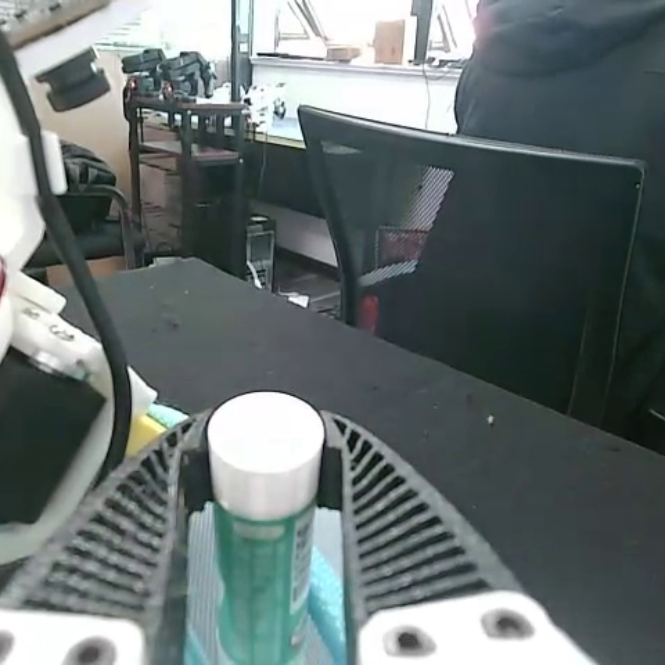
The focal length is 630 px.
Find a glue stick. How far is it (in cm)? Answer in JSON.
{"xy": [263, 435], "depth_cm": 12.1}
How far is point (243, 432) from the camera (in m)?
0.12
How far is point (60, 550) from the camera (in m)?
0.09
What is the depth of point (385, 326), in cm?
83.8
